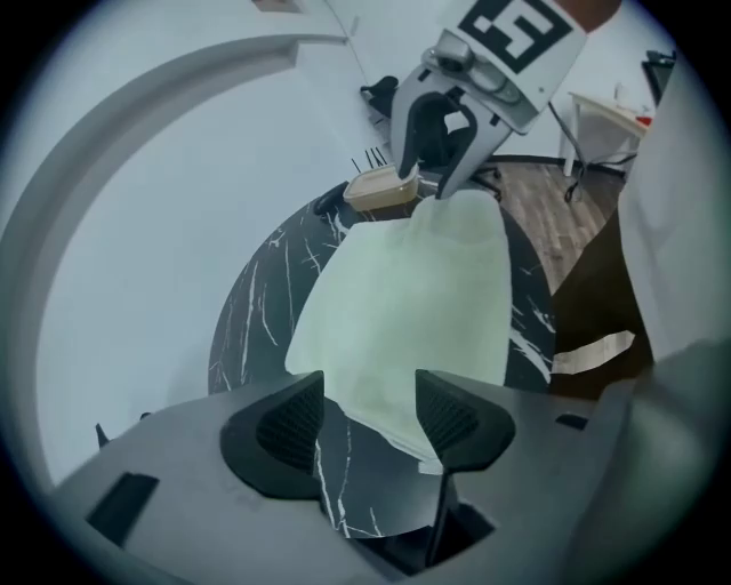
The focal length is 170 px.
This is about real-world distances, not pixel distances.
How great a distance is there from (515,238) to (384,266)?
200 mm

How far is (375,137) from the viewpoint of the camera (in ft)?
3.711

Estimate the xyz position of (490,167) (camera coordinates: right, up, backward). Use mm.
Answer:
(1073, 1093, -1137)

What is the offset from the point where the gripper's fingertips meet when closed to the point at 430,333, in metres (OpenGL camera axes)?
(0.063, 0.005, -0.081)

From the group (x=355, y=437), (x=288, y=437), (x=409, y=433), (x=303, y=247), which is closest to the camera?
(x=288, y=437)

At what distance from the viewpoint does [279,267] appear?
41.7 centimetres

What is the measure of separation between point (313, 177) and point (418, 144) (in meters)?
0.897

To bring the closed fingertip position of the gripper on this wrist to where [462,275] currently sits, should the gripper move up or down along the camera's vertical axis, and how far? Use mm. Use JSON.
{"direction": "up", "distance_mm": 73}

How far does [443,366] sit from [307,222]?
491mm

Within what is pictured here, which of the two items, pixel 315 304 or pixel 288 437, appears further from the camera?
pixel 315 304

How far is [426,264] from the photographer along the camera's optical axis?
232mm

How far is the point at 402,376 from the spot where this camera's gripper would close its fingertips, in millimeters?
88

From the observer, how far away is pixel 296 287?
344mm

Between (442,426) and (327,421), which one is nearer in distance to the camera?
(442,426)

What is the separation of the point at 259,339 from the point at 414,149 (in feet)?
1.340

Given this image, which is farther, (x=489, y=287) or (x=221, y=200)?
(x=221, y=200)

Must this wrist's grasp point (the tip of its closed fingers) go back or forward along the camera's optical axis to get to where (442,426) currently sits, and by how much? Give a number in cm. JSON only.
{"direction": "back", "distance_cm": 4.6}

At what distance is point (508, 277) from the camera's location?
6.98 inches

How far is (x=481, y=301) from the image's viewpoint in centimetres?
18.0

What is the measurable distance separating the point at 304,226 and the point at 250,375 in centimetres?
40.4

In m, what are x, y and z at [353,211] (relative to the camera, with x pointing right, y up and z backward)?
(-0.037, 0.190, -0.391)

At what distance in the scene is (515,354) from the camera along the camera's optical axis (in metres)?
0.141

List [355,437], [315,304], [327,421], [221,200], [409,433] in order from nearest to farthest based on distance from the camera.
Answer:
[409,433]
[355,437]
[327,421]
[315,304]
[221,200]

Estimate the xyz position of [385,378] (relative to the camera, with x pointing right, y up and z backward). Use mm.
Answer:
(19, -102, -187)

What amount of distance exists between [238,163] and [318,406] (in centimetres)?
85.3

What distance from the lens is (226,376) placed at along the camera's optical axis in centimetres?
31.8

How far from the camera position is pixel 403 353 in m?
0.193
